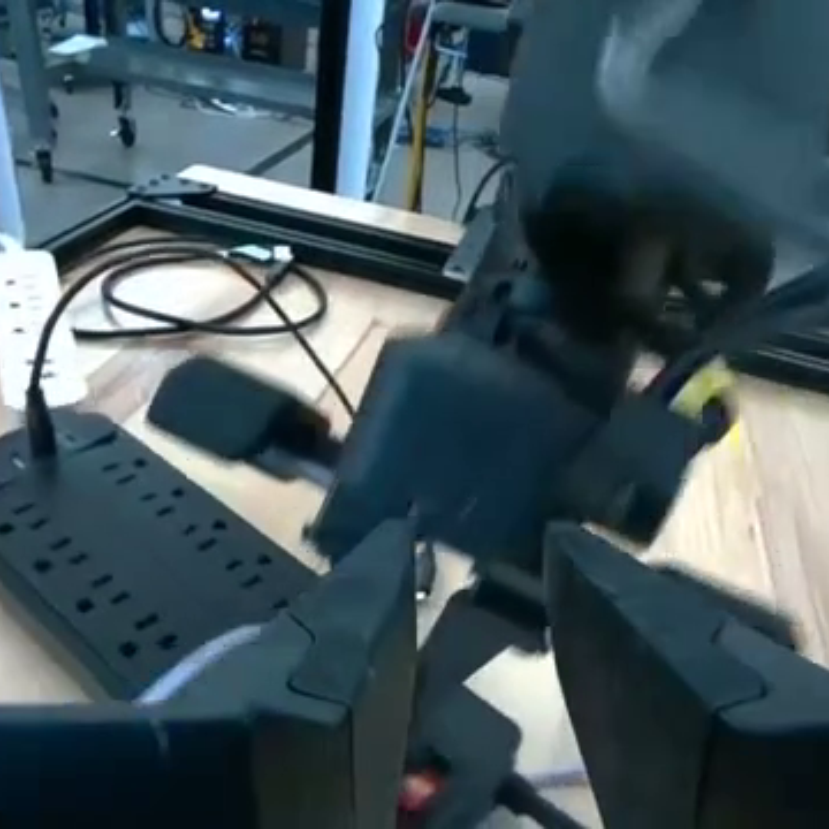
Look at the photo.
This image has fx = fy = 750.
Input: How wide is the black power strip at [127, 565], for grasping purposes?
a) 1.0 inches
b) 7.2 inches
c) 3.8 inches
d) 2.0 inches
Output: c
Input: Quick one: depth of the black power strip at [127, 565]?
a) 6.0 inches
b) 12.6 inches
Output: b
